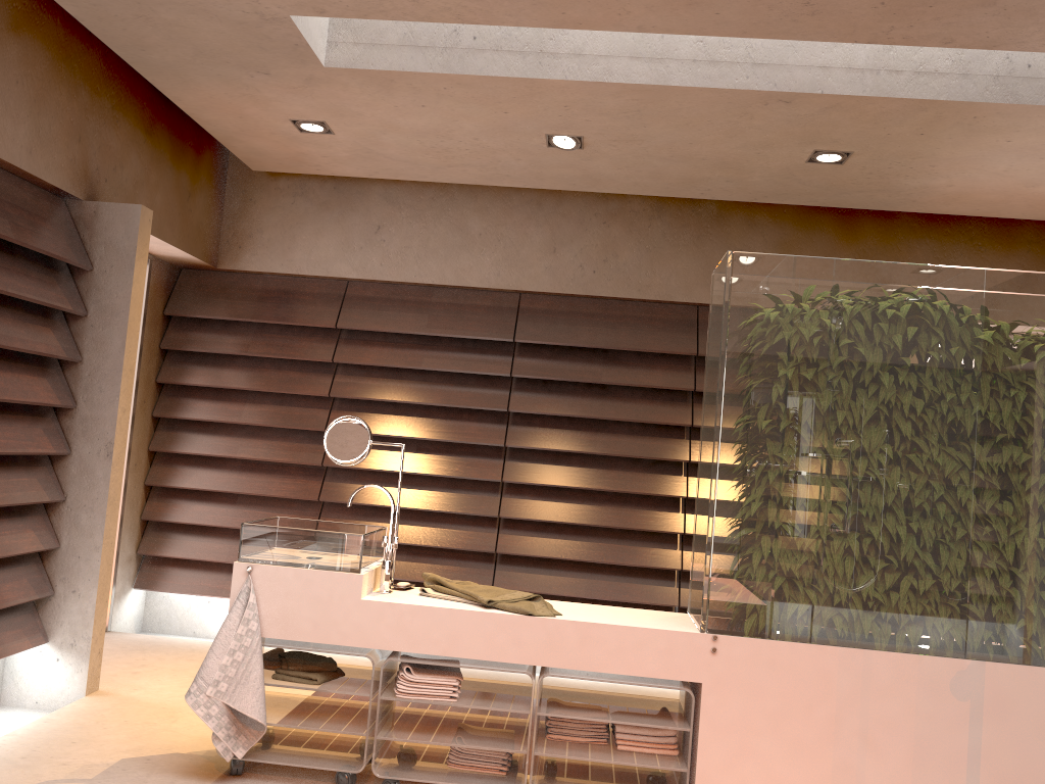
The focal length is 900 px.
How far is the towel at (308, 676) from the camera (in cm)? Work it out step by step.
Edges: (271, 676), (343, 675)
True size ≈ 24.0 cm
Size in the image = √((343 − 271)² + (676 − 675)²) = 72 px
Depth = focal length × true size / size in the image = 900 × 24.0 / 72 = 300.0 cm
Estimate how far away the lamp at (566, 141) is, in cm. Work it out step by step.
Edges: (547, 142), (582, 142)
True size ≈ 15.8 cm
Size in the image = 582 − 547 = 35 px
Depth = focal length × true size / size in the image = 900 × 15.8 / 35 = 406.3 cm
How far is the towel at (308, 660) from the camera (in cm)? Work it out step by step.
Edges: (279, 659), (337, 665)
True size ≈ 19.6 cm
Size in the image = √((337 − 279)² + (665 − 659)²) = 58 px
Depth = focal length × true size / size in the image = 900 × 19.6 / 58 = 304.1 cm
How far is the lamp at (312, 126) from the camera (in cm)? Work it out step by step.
Edges: (291, 120), (333, 133)
True size ≈ 19.8 cm
Size in the image = √((333 − 291)² + (133 − 120)²) = 44 px
Depth = focal length × true size / size in the image = 900 × 19.8 / 44 = 405.0 cm
